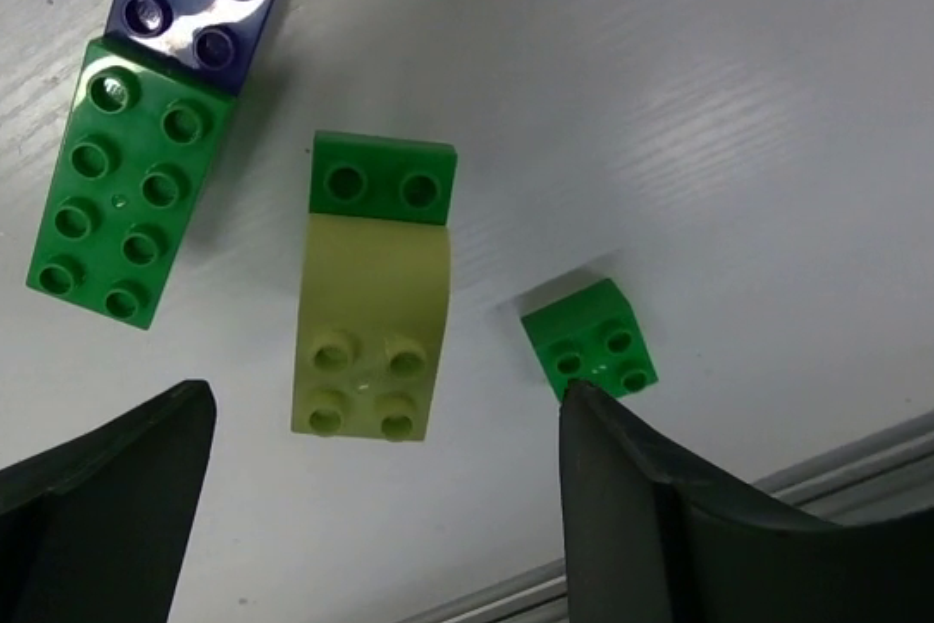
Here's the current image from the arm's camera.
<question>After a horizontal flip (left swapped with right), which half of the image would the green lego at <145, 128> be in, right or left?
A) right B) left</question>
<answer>A)</answer>
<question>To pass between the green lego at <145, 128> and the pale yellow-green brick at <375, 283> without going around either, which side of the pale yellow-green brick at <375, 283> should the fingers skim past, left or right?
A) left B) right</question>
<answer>A)</answer>
